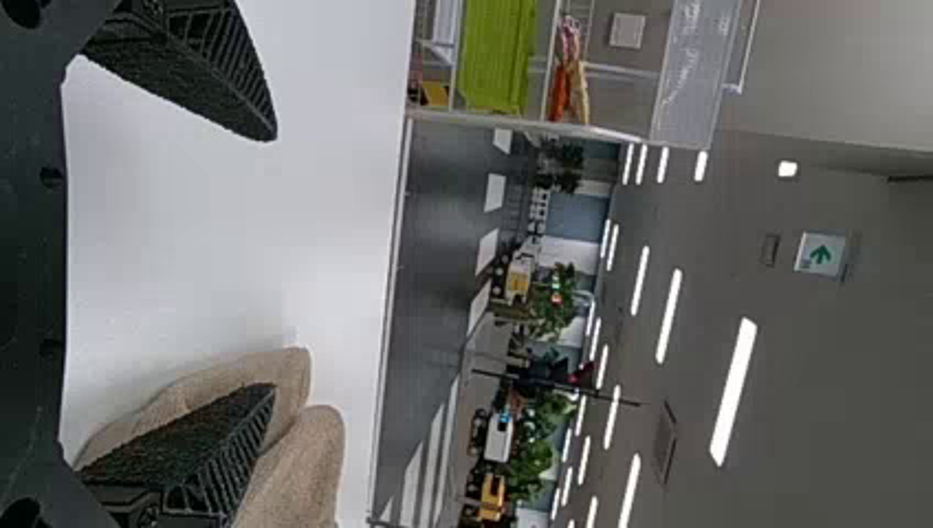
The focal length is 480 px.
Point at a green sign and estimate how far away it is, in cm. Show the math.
Position in the image: (821, 256)
Opposite edges: (817, 273), (824, 234)
Apparent size = √((824 − 817)² + (273 − 234)²) = 40 px
Physical size ≈ 22.8 cm
Distance from the camera = focal length × physical size ÷ apparent size = 480 × 22.8 ÷ 40 = 273.6 cm
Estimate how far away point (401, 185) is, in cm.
310.7
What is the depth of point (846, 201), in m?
2.86
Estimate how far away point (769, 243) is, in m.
3.76
